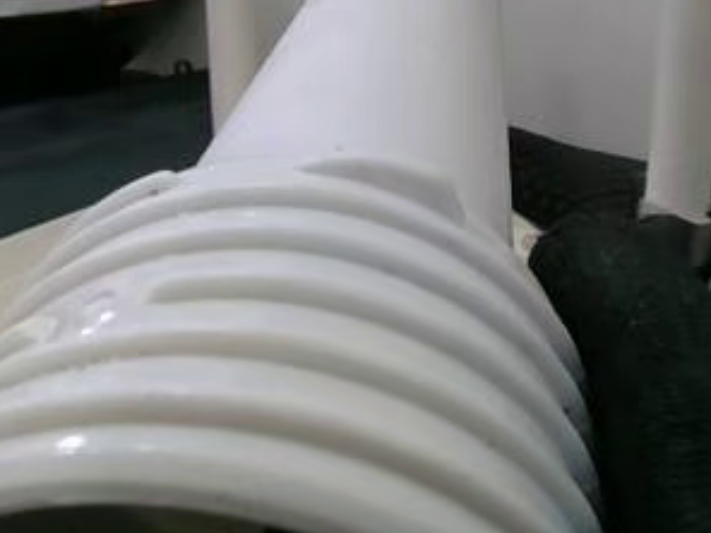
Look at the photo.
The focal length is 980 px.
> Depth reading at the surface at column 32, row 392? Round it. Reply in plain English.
About 7 cm from the camera.
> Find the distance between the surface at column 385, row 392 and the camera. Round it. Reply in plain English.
I'd estimate 7 cm.
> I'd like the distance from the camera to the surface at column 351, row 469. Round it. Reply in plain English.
The depth is 7 cm.
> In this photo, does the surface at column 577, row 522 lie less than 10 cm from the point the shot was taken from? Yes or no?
yes
